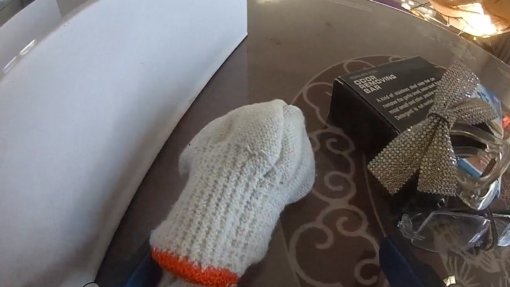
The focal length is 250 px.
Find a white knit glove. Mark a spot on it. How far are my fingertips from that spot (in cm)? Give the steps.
Where the fingertips would meet: pixel (272, 232), depth ~ 13.1 cm
White knit glove: pixel (249, 164), depth ~ 9.5 cm
Forward = object depth - fingertip depth = 9.5 - 13.1 = -3.6 cm
Right of the fingertips ~ -0.9 cm
Down from the fingertips ~ -3.6 cm
Straight-line distance = sqrt(forward**2 + right**2 + down**2) = sqrt((-3.6)**2 + (-0.9)**2 + (-3.6)**2) = 5.2 cm
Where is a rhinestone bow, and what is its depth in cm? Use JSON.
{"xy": [424, 148], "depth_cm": 10.4}
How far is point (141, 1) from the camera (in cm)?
8.7
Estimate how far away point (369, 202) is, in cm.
12.9
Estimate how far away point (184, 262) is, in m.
0.076
